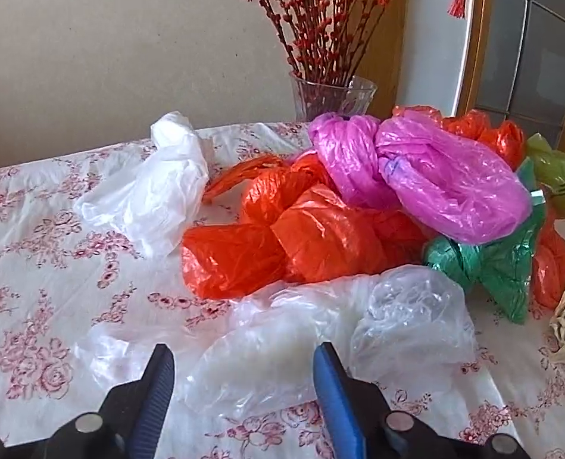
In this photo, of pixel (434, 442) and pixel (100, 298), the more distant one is pixel (100, 298).
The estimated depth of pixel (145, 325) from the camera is 17.0 centimetres.
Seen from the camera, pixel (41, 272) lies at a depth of 19.3 centimetres.
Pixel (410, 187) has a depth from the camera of 17.4 centimetres.
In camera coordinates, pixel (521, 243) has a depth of 19.0 centimetres.
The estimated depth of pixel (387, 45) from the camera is 72.9 centimetres.
